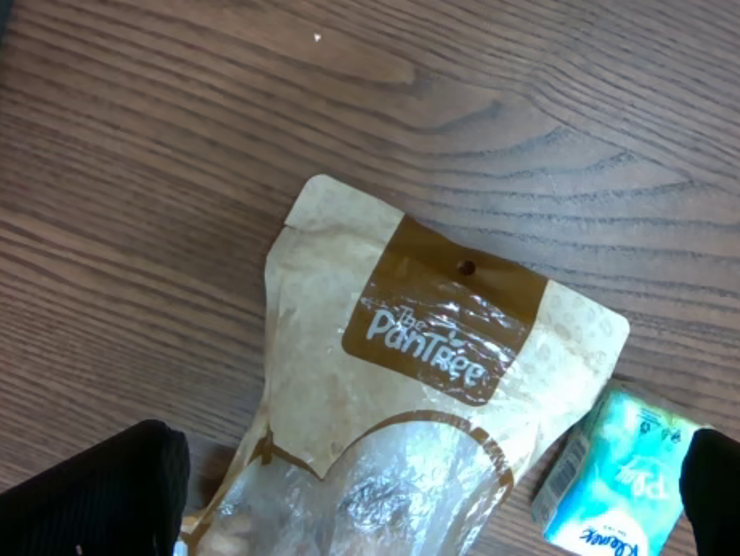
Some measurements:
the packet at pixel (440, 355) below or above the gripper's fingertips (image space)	above
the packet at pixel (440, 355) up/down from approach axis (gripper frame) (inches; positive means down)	2.2
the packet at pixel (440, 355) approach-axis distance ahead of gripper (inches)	4.3
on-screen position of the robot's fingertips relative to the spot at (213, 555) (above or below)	above
